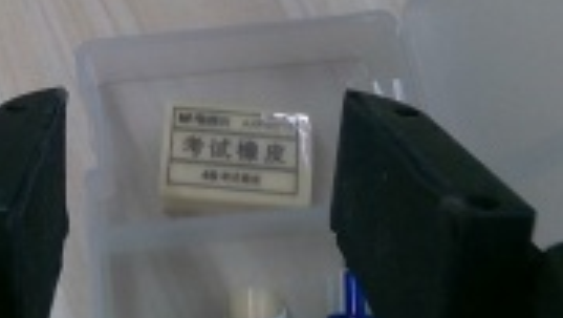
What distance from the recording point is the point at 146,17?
0.171m

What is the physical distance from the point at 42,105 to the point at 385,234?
0.047 m

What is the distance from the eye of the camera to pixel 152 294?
15.1cm

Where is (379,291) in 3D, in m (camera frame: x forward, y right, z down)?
(0.090, 0.011, 0.016)

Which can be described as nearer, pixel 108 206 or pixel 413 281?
pixel 413 281

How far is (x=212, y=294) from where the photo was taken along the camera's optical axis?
153mm

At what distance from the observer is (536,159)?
5.17 inches

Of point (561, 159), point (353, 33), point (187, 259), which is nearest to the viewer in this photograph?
point (561, 159)

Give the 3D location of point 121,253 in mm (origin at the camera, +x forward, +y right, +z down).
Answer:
(152, -36, 21)

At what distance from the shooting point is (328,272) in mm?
159

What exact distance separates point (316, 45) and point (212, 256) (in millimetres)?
59

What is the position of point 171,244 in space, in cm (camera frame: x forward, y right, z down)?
(15.5, -2.5, 1.9)

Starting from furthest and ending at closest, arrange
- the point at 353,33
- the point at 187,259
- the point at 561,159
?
the point at 353,33
the point at 187,259
the point at 561,159

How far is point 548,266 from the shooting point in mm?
72

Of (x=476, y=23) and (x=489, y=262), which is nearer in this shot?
(x=489, y=262)

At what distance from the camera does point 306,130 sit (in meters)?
0.154

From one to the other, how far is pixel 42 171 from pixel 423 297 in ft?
0.146

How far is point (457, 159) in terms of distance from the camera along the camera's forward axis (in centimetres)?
8.2

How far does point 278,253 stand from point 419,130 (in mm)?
76

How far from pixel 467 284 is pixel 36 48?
0.411 ft

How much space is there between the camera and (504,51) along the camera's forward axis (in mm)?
135

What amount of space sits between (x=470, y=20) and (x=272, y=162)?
0.048 m
